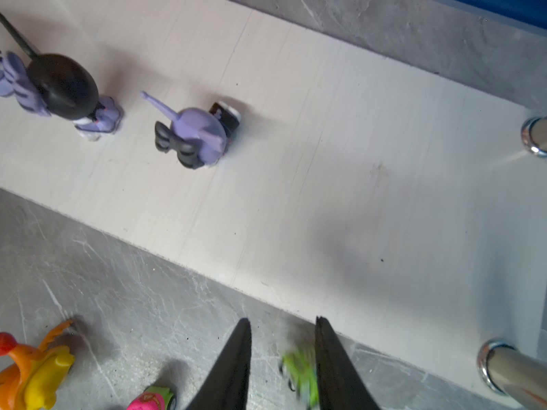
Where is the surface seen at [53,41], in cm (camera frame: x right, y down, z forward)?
(-17.6, -12.4, 18.8)

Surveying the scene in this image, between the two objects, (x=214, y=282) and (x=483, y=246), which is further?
(x=214, y=282)

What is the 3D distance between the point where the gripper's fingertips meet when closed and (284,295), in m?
0.06

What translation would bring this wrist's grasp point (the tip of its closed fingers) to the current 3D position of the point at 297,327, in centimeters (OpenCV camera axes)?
(2.0, 5.8, 11.9)

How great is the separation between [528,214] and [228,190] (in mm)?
216

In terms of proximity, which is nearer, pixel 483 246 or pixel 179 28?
pixel 483 246

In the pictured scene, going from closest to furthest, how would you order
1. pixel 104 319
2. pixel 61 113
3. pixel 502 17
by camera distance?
pixel 61 113, pixel 104 319, pixel 502 17

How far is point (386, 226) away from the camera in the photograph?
0.527 feet

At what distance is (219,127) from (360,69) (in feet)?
0.40

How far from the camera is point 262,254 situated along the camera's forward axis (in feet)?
0.53

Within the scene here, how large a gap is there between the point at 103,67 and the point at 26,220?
0.17 m

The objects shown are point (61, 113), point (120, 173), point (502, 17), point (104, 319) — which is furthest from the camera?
point (502, 17)

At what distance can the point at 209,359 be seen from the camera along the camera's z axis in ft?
0.70

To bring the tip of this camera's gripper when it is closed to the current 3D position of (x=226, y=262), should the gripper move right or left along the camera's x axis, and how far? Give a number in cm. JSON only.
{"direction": "left", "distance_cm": 3.5}

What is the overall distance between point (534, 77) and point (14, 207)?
22.33 inches

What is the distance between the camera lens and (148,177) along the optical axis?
0.17m

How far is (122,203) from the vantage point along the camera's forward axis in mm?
169

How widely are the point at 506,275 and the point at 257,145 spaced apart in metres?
0.19

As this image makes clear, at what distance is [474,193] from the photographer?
0.531 feet

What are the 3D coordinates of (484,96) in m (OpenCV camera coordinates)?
(0.166, -0.080, 0.172)

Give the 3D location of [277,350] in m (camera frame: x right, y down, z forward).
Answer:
(0.004, 0.123, 0.213)

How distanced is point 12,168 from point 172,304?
155 mm

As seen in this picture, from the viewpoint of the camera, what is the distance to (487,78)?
244mm

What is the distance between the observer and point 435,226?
0.16 m

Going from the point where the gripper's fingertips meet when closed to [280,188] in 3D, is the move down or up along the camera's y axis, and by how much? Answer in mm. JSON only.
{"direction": "up", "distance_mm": 59}

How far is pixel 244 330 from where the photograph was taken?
0.279ft
